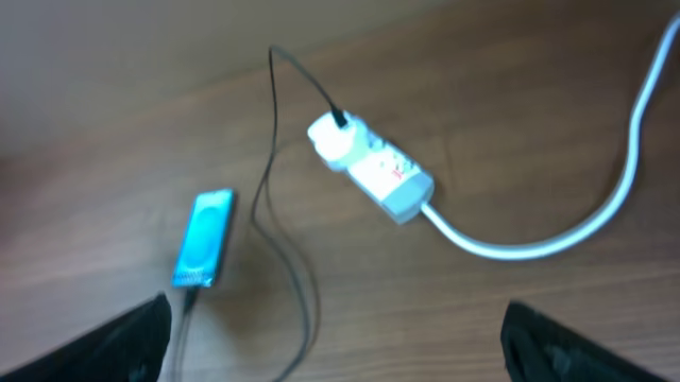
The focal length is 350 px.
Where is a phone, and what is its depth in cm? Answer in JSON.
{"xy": [197, 266], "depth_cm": 46.1}
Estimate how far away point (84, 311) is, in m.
0.493
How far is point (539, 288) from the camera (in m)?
0.328
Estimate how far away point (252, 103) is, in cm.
64.2
